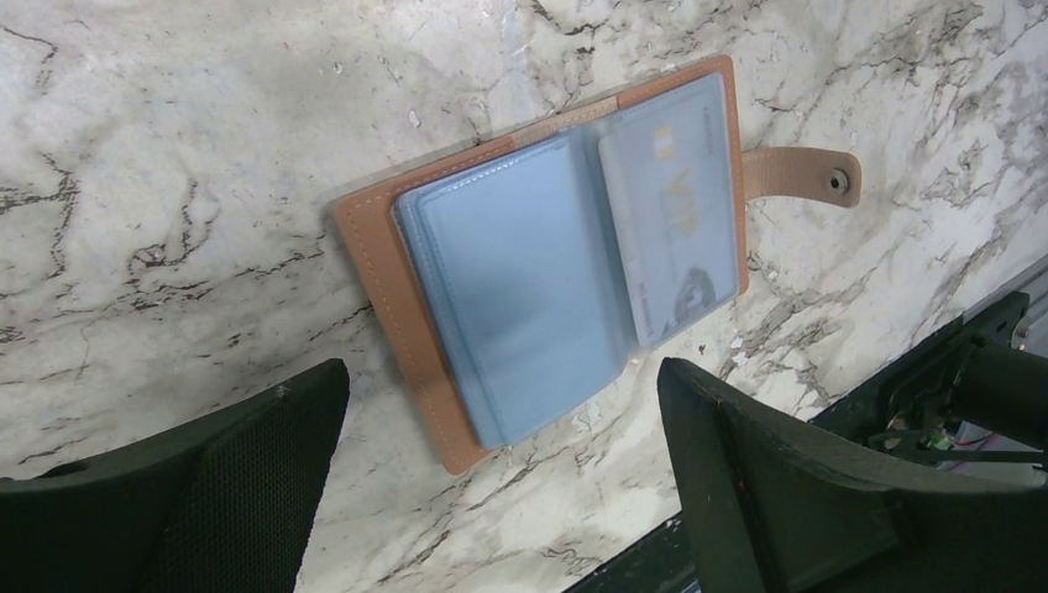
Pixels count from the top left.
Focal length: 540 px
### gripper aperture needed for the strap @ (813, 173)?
1.9 centimetres

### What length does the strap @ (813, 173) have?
4.6 centimetres

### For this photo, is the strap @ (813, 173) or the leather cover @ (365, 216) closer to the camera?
The leather cover

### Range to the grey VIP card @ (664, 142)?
18.8 centimetres

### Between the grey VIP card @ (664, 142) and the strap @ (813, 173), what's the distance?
6.7 centimetres

